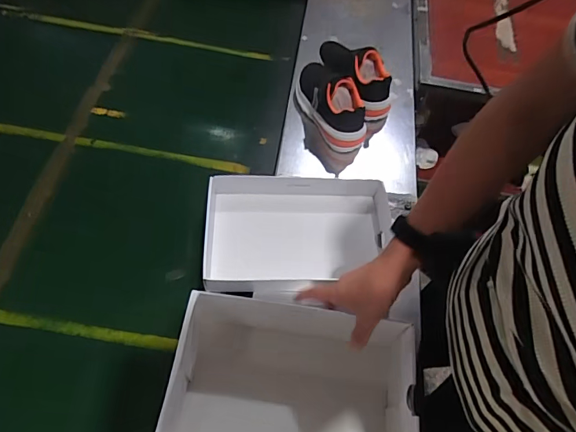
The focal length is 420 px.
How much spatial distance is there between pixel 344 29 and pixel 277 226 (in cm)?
55.6

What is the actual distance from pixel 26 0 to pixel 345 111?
1047 mm

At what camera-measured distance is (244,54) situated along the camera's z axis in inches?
39.12

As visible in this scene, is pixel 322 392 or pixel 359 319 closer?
pixel 359 319

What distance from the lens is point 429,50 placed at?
96.2cm

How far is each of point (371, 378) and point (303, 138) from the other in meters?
0.47

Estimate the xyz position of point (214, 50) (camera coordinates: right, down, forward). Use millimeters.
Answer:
(-171, -384, 990)

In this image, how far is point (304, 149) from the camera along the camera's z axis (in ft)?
2.74

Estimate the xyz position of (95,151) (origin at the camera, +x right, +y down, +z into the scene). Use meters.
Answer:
(-0.369, -0.123, 0.812)

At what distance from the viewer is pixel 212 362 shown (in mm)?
585

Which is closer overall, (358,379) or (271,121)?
(358,379)

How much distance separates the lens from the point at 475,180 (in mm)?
407

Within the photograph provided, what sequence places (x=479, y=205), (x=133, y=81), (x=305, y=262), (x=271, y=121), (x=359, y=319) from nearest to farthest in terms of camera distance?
(x=479, y=205)
(x=359, y=319)
(x=305, y=262)
(x=133, y=81)
(x=271, y=121)

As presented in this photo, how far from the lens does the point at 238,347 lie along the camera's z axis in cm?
60.6

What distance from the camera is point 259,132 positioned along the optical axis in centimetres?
106.5

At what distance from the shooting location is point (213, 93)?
0.98 meters

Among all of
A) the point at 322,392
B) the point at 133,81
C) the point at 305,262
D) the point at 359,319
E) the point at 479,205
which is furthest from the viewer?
the point at 133,81

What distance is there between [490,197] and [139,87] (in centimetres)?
80.4

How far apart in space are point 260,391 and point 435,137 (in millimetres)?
995

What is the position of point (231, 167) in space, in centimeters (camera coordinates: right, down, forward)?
(-11.1, -9.5, 82.9)

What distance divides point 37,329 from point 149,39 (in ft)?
2.25

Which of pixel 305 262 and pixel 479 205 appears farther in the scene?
pixel 305 262

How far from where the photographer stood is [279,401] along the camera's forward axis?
57.5 cm
